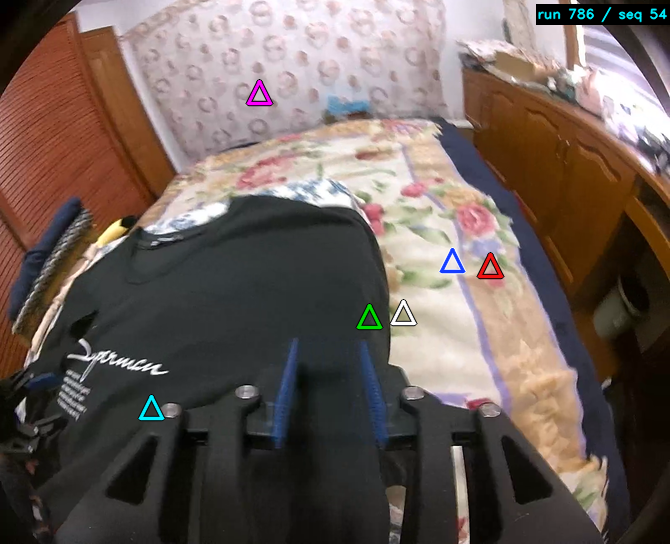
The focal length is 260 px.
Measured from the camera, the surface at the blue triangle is 0.500 m away.
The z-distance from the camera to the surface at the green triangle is 0.164 m.
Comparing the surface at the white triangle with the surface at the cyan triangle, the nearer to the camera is the surface at the cyan triangle.
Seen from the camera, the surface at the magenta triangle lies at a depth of 1.511 m.
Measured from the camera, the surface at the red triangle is 0.471 m away.
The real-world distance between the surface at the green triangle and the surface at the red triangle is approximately 0.444 m.
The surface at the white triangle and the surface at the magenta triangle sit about 1.902 m from each other.
